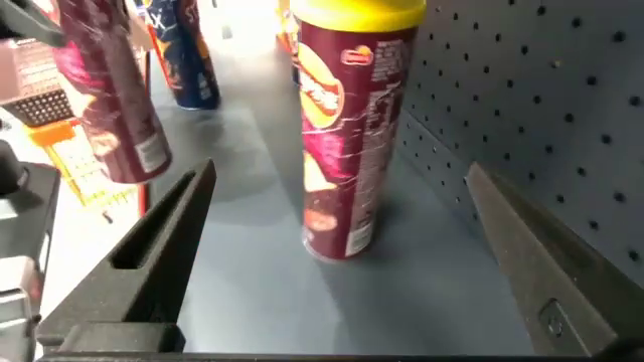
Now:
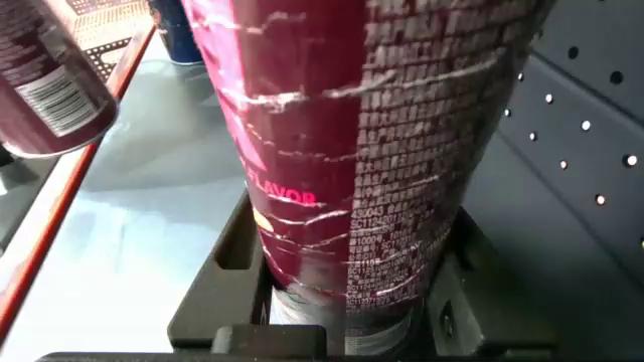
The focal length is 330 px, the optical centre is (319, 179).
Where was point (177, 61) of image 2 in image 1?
[183, 106]
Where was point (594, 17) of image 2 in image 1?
[431, 104]
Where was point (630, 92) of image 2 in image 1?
[446, 136]
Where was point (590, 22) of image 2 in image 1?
[430, 106]
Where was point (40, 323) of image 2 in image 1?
hidden
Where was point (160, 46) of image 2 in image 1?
[158, 97]
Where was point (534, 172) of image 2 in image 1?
[418, 173]
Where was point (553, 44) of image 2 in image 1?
[419, 113]
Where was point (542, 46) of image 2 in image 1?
[415, 113]
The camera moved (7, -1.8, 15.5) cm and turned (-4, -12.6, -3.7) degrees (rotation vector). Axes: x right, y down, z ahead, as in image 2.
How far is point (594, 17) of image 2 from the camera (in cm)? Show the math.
Match in image 1: (431, 104)
Lens distortion: small
With the camera's turn undone = (431, 104) rotated by (4, 12.6, 3.7) degrees = (530, 80)
Disparity in x = 530 − 594 = -64 px
Pixels from centre = 530 − 319 = 211 px
Depth = (focal length × move right − pixels from centre × move ahead) ÷ disparity = (330 × 7 − 211 × 15.5) ÷ (-64) = (2310 − 3270.5) ÷ (-64) = -960.5 ÷ (-64) = 15.0 cm
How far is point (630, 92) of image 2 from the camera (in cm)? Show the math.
Match in image 1: (446, 136)
Lens distortion: small
With the camera's turn undone = (446, 136) rotated by (4, 12.6, 3.7) degrees = (545, 117)
Disparity in x = 545 − 630 = -85 px
Pixels from centre = 545 − 319 = 226 px
Depth = (focal length × move right − pixels from centre × move ahead) ÷ disparity = (330 × 7 − 226 × 15.5) ÷ (-85) = (2310 − 3503) ÷ (-85) = -1193 ÷ (-85) = 14.0 cm
